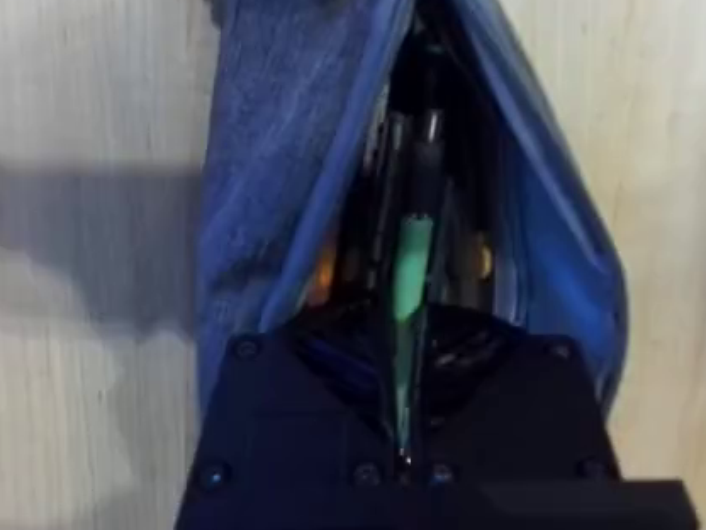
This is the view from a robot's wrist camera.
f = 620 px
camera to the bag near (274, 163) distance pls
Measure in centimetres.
I'd say 19.2 cm.
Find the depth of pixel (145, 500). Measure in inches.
The camera is 9.7 in from pixel (145, 500).
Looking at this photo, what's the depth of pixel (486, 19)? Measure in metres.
Around 0.164 m.
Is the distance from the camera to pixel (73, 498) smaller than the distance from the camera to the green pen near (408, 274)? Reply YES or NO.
NO
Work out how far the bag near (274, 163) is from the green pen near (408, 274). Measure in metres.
approx 0.055 m
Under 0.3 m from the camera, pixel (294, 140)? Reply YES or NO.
YES
